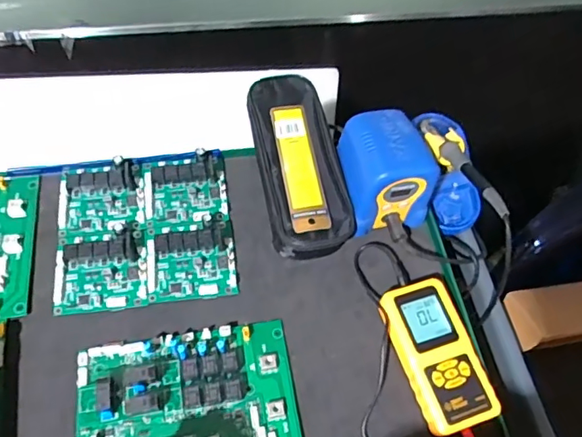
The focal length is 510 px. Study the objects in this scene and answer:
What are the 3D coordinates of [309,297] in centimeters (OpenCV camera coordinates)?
(2.0, 8.5, 54.9)

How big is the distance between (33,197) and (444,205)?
492 millimetres

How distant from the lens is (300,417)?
0.48m

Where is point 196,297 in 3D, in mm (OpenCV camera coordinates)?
(-100, 84, 536)

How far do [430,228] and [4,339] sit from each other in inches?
18.40

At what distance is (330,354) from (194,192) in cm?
24.1

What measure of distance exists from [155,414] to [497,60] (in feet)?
3.39

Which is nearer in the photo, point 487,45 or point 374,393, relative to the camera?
point 374,393

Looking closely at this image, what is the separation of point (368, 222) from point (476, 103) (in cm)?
77.9

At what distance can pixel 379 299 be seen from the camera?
1.726ft

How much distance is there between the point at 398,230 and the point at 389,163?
3.36 inches

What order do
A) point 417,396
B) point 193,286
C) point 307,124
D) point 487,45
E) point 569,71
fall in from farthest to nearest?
1. point 487,45
2. point 569,71
3. point 307,124
4. point 193,286
5. point 417,396

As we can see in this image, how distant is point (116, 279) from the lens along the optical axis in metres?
0.54

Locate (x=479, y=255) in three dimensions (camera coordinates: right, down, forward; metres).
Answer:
(0.228, 0.045, 0.613)

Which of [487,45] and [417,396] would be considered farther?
[487,45]

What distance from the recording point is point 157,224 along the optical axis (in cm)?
57.6

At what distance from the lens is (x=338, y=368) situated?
0.51 m

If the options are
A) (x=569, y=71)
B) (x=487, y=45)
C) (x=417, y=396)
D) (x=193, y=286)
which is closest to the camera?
(x=417, y=396)

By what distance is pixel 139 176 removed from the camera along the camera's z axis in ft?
1.95

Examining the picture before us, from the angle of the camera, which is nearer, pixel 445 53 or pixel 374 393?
pixel 374 393

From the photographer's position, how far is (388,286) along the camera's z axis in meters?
0.55

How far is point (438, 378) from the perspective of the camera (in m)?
0.48

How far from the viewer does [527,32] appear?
3.438 feet
